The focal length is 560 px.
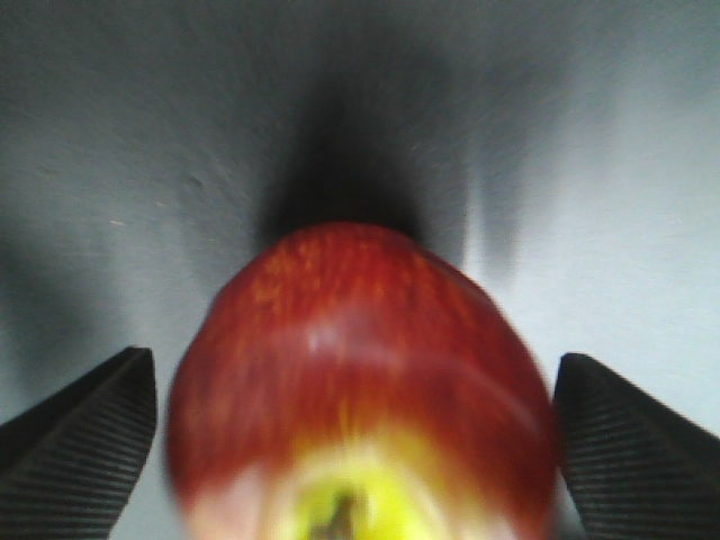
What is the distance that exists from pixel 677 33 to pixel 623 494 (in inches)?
3.96

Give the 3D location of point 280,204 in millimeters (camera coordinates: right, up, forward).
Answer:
(-20, 13, 138)

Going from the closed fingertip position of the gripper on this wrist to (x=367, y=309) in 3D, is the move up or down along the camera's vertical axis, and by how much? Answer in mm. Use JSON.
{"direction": "up", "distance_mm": 21}

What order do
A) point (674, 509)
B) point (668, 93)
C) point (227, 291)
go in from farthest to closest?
1. point (668, 93)
2. point (227, 291)
3. point (674, 509)

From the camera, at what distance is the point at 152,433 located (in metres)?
0.117

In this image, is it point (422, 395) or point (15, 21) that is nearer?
point (422, 395)

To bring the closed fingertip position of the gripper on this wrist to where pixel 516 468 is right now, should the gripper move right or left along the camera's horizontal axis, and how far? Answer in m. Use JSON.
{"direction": "right", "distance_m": 0.024}

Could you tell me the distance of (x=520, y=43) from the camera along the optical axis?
0.126 meters

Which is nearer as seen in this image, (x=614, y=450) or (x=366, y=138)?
(x=614, y=450)

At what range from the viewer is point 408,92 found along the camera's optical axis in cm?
12.9

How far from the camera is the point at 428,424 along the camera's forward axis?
87 millimetres

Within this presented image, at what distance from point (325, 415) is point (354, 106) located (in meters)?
0.074

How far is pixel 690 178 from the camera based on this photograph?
140 millimetres

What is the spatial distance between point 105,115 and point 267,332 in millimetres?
71

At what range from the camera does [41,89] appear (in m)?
0.127

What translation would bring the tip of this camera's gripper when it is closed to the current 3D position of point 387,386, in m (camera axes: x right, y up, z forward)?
(0.004, 0.009, -0.032)

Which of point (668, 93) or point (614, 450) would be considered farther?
point (668, 93)

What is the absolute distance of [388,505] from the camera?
0.275 feet

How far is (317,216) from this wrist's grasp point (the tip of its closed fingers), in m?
0.045

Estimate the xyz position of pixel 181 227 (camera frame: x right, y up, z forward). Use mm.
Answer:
(-45, 7, 140)

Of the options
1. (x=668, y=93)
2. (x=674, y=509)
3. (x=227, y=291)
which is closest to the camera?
(x=674, y=509)

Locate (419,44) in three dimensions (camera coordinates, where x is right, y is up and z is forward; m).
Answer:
(0.013, 0.047, 0.126)

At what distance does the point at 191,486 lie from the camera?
9.2 cm

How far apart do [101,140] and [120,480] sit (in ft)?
0.249

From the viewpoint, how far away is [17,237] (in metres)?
0.139

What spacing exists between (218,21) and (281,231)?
1.97 inches
